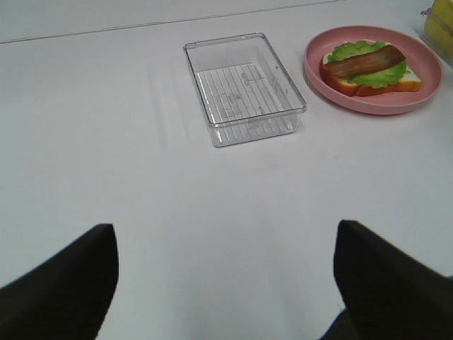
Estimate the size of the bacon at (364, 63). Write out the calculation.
Actual size ≈ 12.2 cm
Endpoints: (329, 74), (401, 52)
Size in pixels = √((401 - 329)² + (74 - 52)²) = 75 px
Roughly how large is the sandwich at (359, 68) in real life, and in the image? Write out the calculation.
Actual size ≈ 13.1 cm
Endpoints: (320, 72), (407, 64)
Size in pixels = √((407 - 320)² + (72 - 64)²) = 87 px
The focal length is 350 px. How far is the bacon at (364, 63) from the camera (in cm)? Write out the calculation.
Depth = focal length · actual size / size in pixels = 350 · 12.2 / 75 = 56.9 cm
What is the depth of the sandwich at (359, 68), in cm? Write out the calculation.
Depth = focal length · actual size / size in pixels = 350 · 13.1 / 87 = 52.7 cm
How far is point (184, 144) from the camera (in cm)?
47.8
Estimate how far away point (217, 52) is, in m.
0.571
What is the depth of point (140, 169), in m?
0.450
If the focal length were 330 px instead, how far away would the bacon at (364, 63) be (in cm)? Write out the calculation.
Depth = focal length · actual size / size in pixels = 330 · 12.2 / 75 = 53.7 cm
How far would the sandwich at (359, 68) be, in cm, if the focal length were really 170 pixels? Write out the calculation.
Depth = focal length · actual size / size in pixels = 170 · 13.1 / 87 = 25.6 cm
